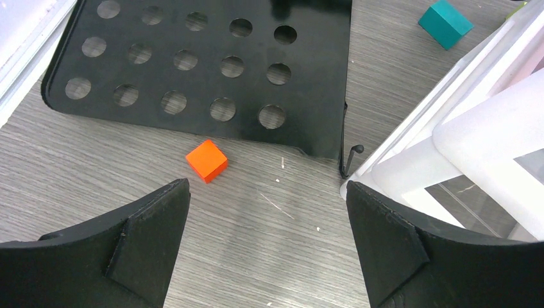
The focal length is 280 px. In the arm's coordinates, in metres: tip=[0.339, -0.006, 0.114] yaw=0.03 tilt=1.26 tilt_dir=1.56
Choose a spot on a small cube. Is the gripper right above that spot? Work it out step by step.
Small cube: pixel (206, 158)
Spot straight below the gripper: (253, 219)
Gap right in the image: about -0.042 m
Gap up in the image: about 0.044 m
Image right, in the arm's axes = (cos(yaw), sin(yaw)) = (cos(0.03), sin(0.03)) = (1.000, 0.030)
Image up, in the arm's axes = (-sin(yaw), cos(yaw)) = (-0.030, 1.000)
Move = gap right * image right + gap up * image up = -0.042 * (1.000, 0.030) + 0.044 * (-0.030, 1.000) = (-0.043, 0.043) m
New position = tip + move = (0.339, -0.006) + (-0.043, 0.043) = (0.296, 0.037) m
Length of the move = sqrt((-0.043)^2 + 0.043^2) = 0.061 m
Lined up (within 0.02 m)? 0.061 >= 0.02, so no
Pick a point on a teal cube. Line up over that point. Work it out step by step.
Teal cube: pixel (442, 22)
Spot straight below the gripper: (253, 219)
Gap right in the image: about 0.206 m
Gap up in the image: about 0.217 m
Image right, in the arm's axes = (cos(yaw), sin(yaw)) = (cos(0.03), sin(0.03)) = (1.000, 0.030)
Image up, in the arm's axes = (-sin(yaw), cos(yaw)) = (-0.030, 1.000)
Move = gap right * image right + gap up * image up = 0.206 * (1.000, 0.030) + 0.217 * (-0.030, 1.000) = (0.199, 0.223) m
New position = tip + move = (0.339, -0.006) + (0.199, 0.223) = (0.538, 0.217) m
Length of the move = sqrt(0.199^2 + 0.223^2) = 0.299 m
Lined up already (within 0.02 m)? 0.299 >= 0.02, so no
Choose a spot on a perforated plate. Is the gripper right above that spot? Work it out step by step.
Perforated plate: pixel (146, 48)
Spot straight below the gripper: (253, 219)
Gap right in the image: about -0.112 m
Gap up in the image: about 0.164 m
Image right, in the arm's axes = (cos(yaw), sin(yaw)) = (cos(0.03), sin(0.03)) = (1.000, 0.030)
Image up, in the arm's axes = (-sin(yaw), cos(yaw)) = (-0.030, 1.000)
Move = gap right * image right + gap up * image up = -0.112 * (1.000, 0.030) + 0.164 * (-0.030, 1.000) = (-0.117, 0.161) m
New position = tip + move = (0.339, -0.006) + (-0.117, 0.161) = (0.222, 0.155) m
Length of the move = sqrt((-0.117)^2 + 0.161^2) = 0.199 m
Lined up (within 0.02 m)? 0.199 >= 0.02, so no
